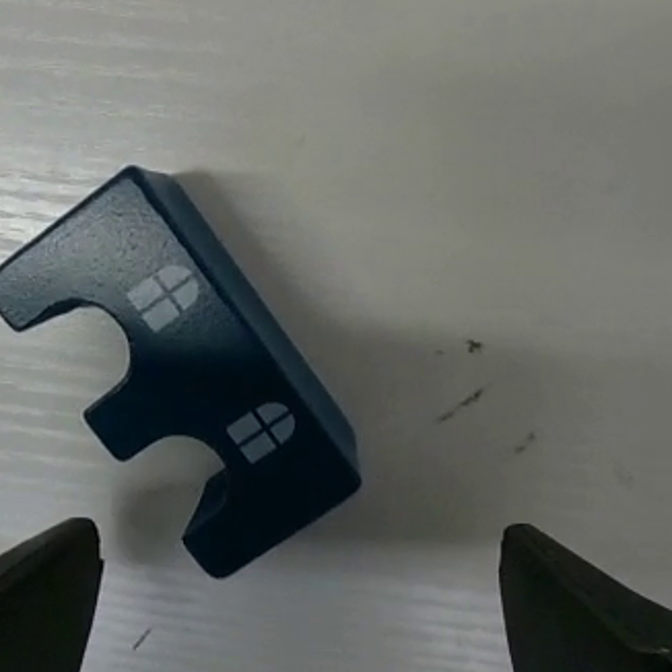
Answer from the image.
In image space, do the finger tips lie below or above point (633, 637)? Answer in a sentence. In the 2D image, the finger tips are above point (633, 637).
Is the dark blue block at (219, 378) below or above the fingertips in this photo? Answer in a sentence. The dark blue block at (219, 378) appears above the fingertips in the photo.
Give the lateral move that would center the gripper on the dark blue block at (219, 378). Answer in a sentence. Relative to the jaws, the side-to-side position of the dark blue block at (219, 378) is 10mm left.
